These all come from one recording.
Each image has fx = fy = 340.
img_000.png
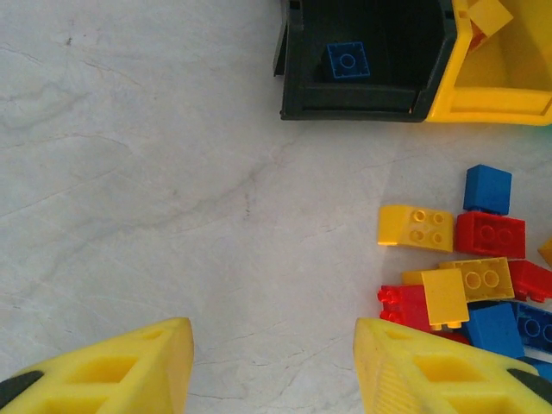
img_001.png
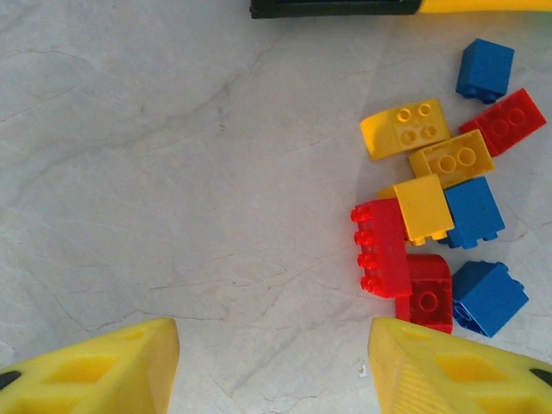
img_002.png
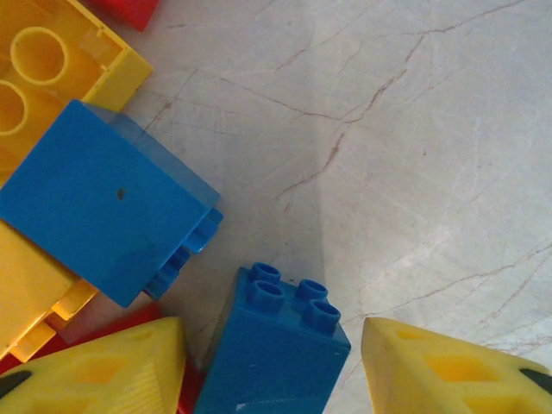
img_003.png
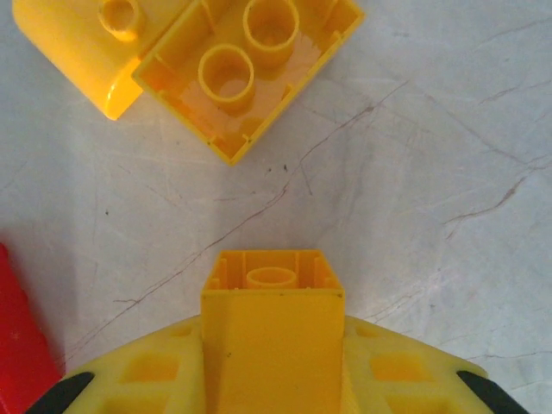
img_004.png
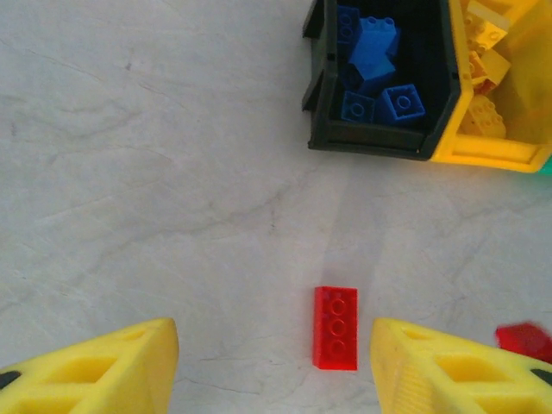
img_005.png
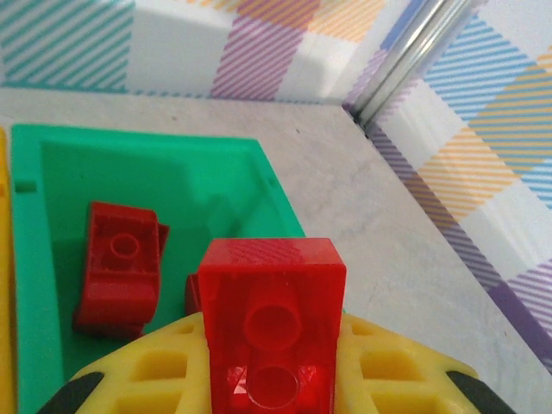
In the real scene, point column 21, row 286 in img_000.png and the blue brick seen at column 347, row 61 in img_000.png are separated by 0.31 metres, point to point.
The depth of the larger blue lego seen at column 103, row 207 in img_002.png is 0.08 metres.
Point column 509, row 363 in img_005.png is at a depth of 0.30 metres.
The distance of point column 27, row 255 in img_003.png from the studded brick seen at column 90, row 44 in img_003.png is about 0.07 metres.
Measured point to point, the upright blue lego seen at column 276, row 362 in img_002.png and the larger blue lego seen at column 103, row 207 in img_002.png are 0.05 metres apart.
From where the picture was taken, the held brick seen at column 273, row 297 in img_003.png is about 0.07 metres away.
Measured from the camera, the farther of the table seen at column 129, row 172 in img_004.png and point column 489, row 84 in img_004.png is point column 489, row 84 in img_004.png.
